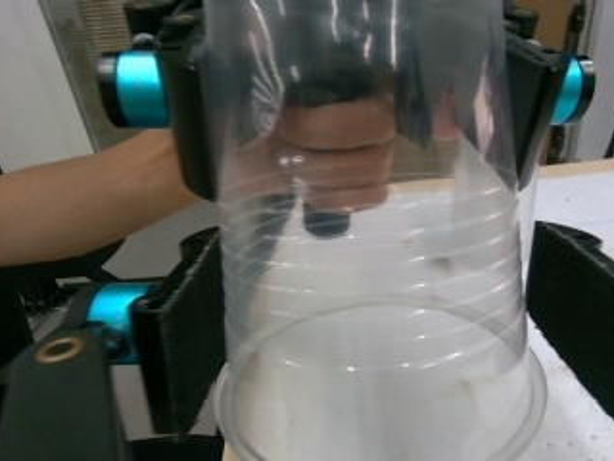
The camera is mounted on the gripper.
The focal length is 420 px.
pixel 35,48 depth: 2.22 meters
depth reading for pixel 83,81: 2.31 meters
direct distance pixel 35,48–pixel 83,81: 0.24 meters
